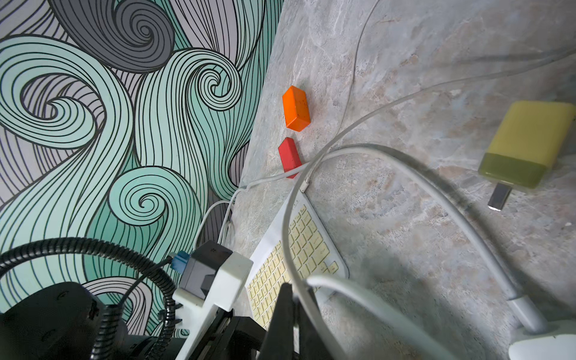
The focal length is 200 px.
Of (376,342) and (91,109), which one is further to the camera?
(91,109)

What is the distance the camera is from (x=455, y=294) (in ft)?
0.519

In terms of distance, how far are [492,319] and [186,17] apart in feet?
1.960

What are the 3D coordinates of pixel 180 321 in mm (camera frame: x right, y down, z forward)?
(-92, 109, 164)

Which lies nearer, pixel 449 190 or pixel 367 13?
pixel 449 190

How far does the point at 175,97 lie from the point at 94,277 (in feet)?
1.312

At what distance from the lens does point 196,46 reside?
17.05 inches

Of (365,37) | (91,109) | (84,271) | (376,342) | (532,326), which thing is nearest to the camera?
(532,326)

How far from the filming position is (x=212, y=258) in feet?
0.544

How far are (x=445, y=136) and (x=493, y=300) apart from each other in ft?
0.386

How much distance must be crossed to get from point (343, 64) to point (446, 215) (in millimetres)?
209

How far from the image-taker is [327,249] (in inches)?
10.08

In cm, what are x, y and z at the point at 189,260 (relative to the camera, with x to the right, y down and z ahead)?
(-8.1, 6.0, 15.8)

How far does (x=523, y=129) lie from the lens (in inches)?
4.61

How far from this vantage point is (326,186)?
0.271 metres

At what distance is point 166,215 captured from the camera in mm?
498

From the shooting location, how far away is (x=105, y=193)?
42.3cm
